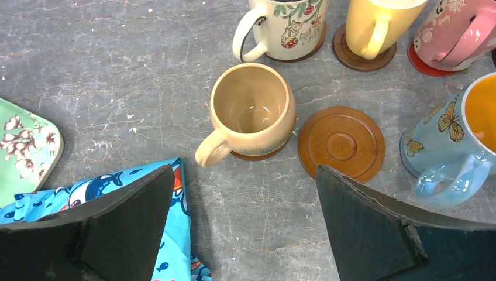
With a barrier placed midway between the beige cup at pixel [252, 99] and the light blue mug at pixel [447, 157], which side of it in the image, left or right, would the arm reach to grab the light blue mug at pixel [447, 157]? Right.
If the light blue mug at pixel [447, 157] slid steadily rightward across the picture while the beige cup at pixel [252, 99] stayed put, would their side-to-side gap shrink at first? No.
